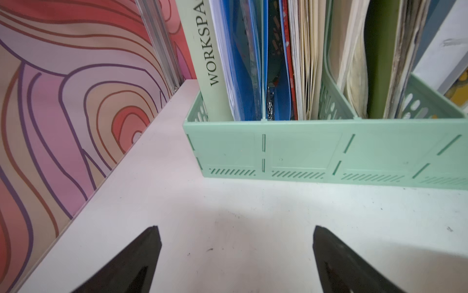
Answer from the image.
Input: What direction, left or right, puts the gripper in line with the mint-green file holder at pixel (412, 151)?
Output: Right
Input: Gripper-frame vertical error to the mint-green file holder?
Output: 15 millimetres up
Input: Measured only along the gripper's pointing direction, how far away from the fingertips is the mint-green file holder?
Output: Around 69 millimetres
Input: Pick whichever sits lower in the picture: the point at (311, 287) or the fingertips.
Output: The point at (311, 287)
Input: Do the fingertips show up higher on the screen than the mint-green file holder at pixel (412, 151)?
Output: No
